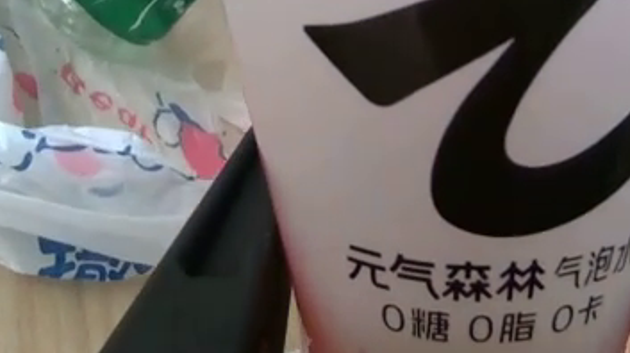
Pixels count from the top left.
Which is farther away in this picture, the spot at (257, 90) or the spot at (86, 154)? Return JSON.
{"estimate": "spot at (86, 154)"}
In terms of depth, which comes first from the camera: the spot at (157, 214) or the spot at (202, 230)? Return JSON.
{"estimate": "spot at (202, 230)"}
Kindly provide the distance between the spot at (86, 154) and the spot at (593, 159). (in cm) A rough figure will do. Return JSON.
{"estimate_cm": 16}
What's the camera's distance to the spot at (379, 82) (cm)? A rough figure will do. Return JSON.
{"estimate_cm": 6}
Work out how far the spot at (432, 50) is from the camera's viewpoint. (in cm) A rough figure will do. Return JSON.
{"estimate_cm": 6}
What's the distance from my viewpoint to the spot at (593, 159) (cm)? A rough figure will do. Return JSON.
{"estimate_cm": 6}
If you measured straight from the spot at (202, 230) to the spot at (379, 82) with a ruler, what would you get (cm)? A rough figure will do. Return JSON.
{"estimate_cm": 4}
